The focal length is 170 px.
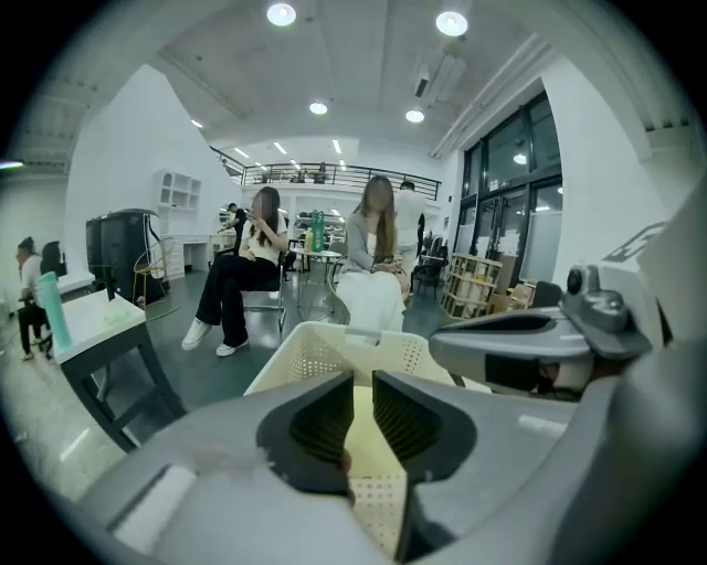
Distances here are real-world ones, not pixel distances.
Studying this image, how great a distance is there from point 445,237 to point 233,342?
5.173m

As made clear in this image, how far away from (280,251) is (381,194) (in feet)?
2.823

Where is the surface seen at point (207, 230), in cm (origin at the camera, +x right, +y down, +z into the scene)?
(-324.8, -123.3, 273.2)

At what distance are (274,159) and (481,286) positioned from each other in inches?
277.85

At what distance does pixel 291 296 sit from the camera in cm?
213.3

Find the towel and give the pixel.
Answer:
(363, 441)

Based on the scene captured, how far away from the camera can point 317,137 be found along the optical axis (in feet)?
14.369

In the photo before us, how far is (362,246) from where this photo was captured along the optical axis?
2.974 feet

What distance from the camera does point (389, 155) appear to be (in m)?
4.720

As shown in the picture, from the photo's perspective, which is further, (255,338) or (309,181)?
(309,181)

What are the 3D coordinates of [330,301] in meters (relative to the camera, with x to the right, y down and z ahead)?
(-0.360, 0.185, 2.111)

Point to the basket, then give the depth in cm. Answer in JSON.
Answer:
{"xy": [320, 354], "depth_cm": 32.0}

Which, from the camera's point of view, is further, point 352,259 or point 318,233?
point 318,233

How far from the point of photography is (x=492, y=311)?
1871 mm

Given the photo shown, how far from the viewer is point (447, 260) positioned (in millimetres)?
4157

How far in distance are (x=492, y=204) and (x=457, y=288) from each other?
2712mm

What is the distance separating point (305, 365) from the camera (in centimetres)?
31.5

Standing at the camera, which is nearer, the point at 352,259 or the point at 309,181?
the point at 352,259

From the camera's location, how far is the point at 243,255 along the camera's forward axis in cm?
106.9
